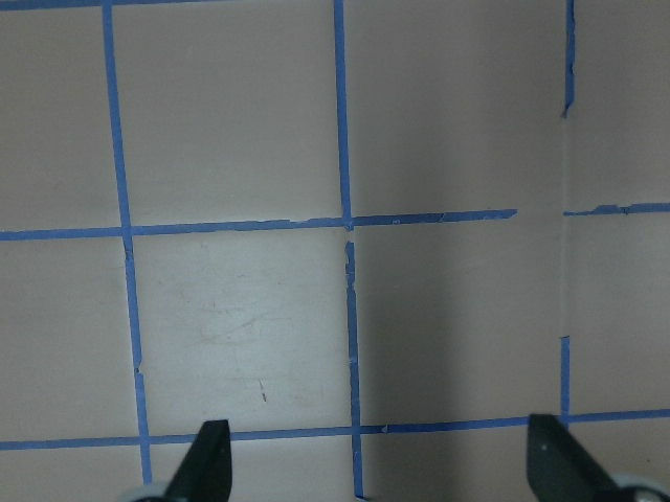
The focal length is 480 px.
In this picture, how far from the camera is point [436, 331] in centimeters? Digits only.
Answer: 54.3
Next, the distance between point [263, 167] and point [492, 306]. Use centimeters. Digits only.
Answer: 29.6
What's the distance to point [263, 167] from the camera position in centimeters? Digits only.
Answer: 51.9
